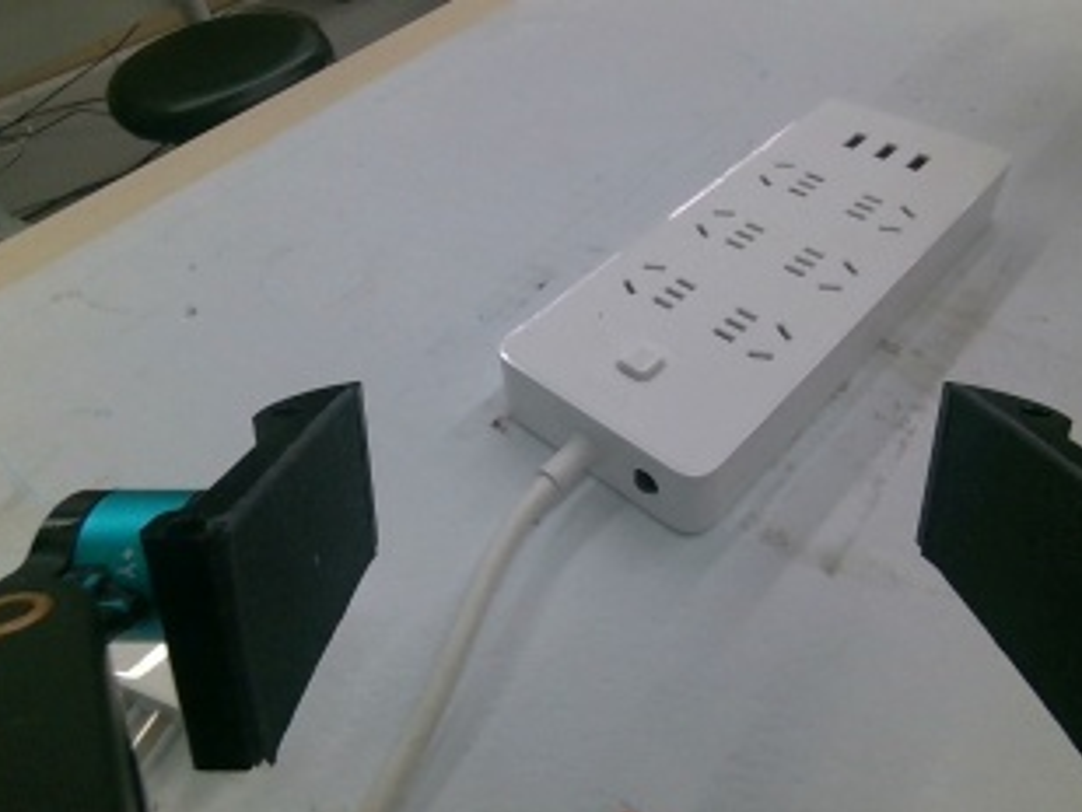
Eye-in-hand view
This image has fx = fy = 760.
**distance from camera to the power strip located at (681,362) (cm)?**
approx. 24.0cm

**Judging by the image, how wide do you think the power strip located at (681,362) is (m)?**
approx. 0.090m

